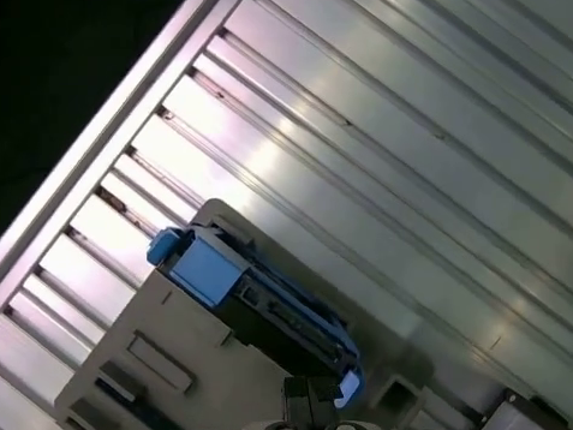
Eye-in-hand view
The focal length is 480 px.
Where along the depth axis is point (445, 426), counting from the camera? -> 369 millimetres
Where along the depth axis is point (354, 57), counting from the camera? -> 380 millimetres
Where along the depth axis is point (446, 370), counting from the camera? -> 370 millimetres
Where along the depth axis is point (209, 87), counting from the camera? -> 382 millimetres
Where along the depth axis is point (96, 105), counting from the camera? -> 1208 millimetres
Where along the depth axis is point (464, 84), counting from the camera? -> 379 millimetres
